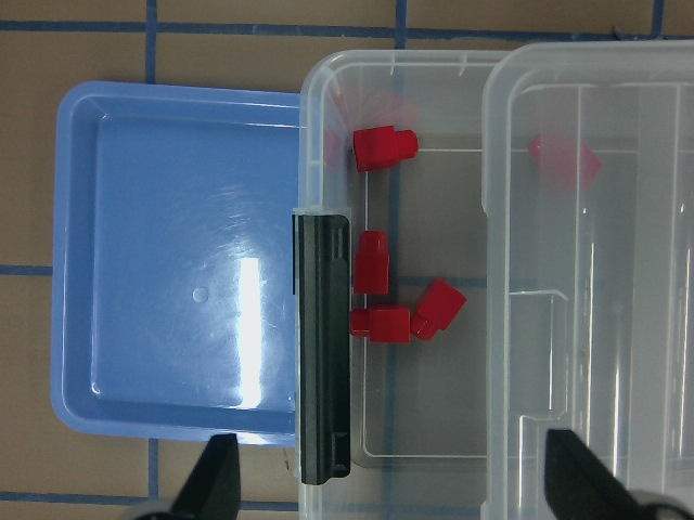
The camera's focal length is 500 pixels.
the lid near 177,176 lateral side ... left
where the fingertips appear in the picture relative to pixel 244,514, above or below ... above
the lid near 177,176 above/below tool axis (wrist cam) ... 10.3 cm up
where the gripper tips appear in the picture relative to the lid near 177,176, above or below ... below
